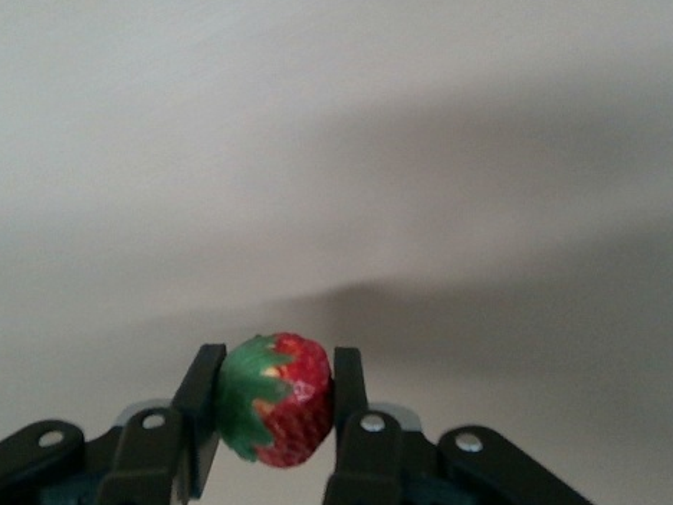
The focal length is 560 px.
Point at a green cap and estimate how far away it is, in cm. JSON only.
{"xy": [239, 394], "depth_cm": 13.1}
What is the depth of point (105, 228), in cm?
21.1
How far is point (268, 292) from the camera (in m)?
0.208
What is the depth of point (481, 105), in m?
0.186
